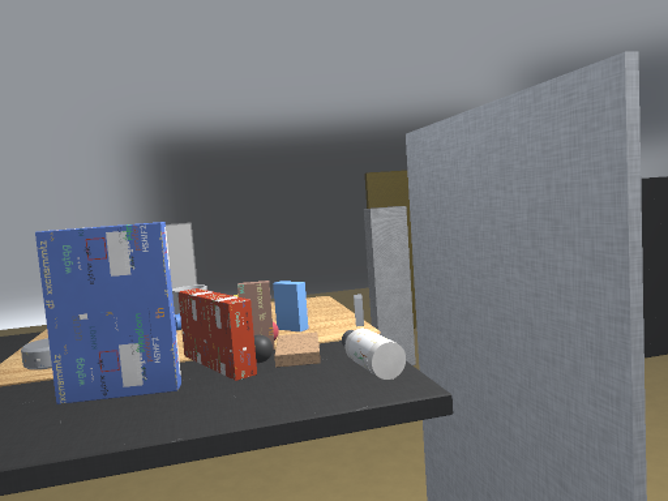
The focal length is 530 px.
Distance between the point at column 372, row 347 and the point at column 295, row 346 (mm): 161
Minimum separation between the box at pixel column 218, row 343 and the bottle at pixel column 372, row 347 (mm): 129
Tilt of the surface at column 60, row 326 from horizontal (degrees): 90
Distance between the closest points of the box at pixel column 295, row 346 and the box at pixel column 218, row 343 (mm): 35
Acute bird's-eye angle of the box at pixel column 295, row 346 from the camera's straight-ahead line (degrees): 3
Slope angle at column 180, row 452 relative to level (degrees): 90
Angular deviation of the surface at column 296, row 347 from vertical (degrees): 89
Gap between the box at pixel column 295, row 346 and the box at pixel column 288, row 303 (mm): 84
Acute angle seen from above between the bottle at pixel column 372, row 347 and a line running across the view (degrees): 69
